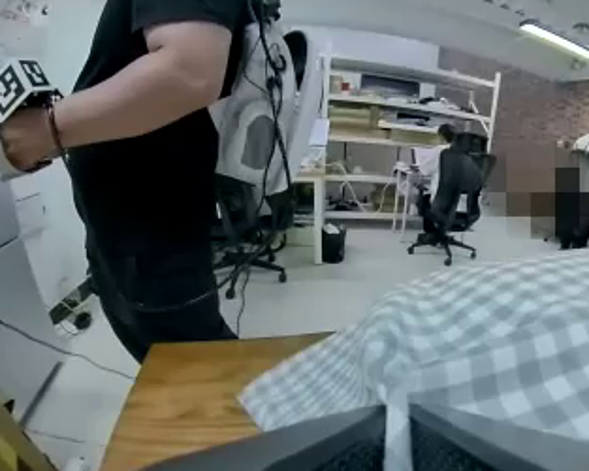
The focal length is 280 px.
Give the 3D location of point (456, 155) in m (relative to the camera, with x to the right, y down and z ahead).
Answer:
(1.143, -0.627, 1.849)

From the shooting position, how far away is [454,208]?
1.91m

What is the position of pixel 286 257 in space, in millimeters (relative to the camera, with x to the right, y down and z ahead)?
(-57, 154, 2115)

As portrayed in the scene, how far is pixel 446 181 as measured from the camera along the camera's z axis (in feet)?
6.23

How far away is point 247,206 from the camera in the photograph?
162.2 centimetres

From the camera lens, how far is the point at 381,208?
277.4 centimetres

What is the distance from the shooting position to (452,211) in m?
1.91

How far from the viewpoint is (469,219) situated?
195.3 centimetres

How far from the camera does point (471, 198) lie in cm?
191.6

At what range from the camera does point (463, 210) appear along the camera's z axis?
1.95 metres

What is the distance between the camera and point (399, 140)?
260.8 cm
